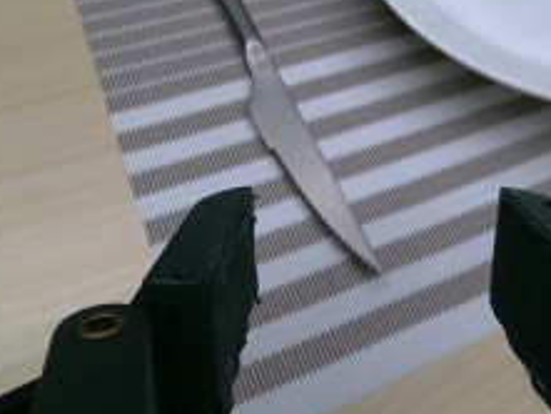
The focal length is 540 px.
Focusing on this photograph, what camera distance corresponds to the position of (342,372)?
19.1 centimetres

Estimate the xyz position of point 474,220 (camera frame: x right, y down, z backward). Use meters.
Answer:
(0.084, 0.006, -0.221)

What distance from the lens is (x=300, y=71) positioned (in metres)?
0.26

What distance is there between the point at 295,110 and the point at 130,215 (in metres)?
0.08

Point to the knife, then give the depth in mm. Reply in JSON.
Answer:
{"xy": [277, 118], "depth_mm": 243}

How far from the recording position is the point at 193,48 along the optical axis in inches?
10.46

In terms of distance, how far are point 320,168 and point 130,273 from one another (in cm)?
8.6

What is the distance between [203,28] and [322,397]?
0.18 metres

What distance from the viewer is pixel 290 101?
0.25 meters

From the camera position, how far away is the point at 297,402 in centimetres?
18.6

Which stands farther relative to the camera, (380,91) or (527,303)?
(380,91)

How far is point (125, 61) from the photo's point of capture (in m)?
0.26

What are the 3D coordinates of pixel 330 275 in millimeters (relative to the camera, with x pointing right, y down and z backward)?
(22, 26, -209)

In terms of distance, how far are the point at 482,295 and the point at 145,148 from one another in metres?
0.15

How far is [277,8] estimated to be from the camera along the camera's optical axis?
28.1 centimetres

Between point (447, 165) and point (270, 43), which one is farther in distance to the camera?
point (270, 43)

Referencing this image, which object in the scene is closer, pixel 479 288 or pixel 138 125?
pixel 479 288

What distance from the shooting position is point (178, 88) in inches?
9.97
